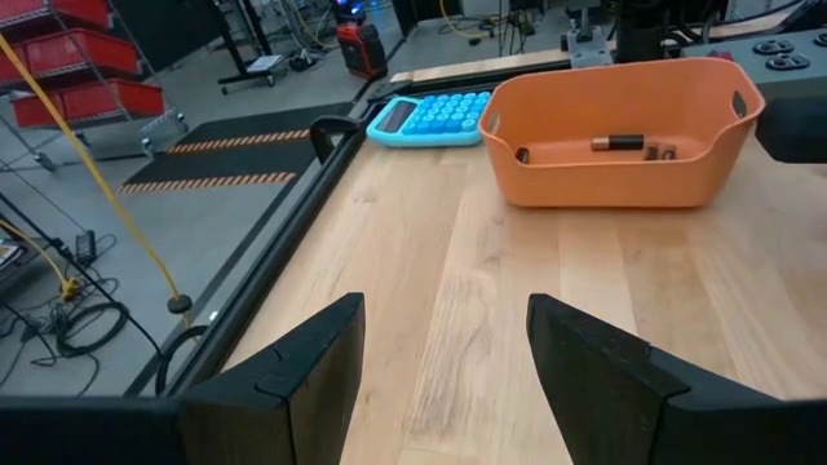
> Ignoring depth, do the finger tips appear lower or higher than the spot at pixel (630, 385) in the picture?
Higher.
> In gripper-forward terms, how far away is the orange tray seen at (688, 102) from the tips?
30.3 cm.
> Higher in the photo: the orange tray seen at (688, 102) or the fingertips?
The orange tray seen at (688, 102).
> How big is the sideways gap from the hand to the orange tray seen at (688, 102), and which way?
Right 23.7 cm.
